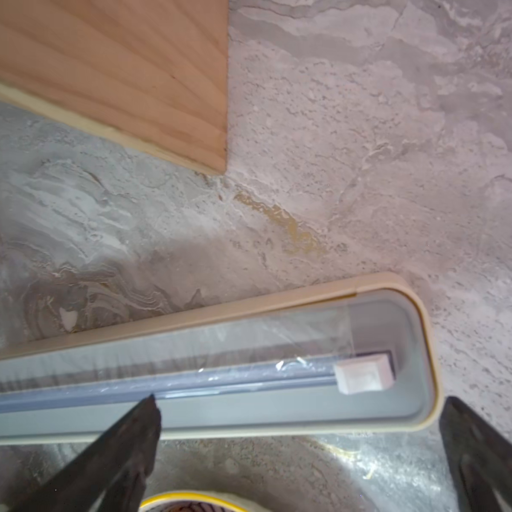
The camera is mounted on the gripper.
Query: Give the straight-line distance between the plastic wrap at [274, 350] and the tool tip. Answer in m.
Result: I'd put it at 0.033 m.
